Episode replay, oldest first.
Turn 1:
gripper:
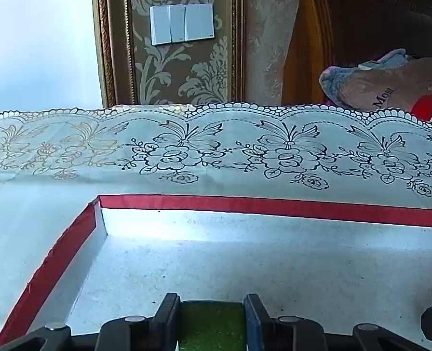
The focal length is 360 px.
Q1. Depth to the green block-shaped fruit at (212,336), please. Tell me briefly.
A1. About 4.7 inches.

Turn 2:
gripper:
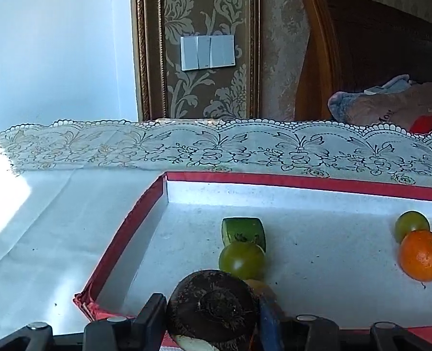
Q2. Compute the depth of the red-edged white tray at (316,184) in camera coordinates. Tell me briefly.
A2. 13.6 inches or so.

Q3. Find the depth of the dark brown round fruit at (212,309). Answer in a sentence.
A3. The depth is 5.1 inches.

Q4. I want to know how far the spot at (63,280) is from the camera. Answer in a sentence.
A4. That's 10.1 inches.

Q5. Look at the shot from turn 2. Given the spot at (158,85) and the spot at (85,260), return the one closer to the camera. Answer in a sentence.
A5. Pretty sure it's the spot at (85,260).

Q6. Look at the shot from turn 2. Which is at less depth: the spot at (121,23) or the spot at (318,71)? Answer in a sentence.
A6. The spot at (121,23) sits closer.

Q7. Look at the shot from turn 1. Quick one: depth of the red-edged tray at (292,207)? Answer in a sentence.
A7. Its depth is about 9.5 inches.

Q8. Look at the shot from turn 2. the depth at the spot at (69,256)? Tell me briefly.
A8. Approximately 11.2 inches.

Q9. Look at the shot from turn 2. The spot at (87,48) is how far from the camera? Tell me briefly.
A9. Around 30.1 inches.

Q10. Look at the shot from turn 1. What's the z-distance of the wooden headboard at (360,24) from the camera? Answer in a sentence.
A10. It's roughly 45.6 inches from the lens.

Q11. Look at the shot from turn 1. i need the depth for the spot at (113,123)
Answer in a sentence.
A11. I'd say 18.0 inches.

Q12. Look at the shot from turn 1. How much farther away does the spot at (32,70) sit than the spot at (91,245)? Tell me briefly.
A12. 16.5 inches.

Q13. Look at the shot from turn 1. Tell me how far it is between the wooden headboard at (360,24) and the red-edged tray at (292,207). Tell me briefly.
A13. About 46.5 inches, straight-line.

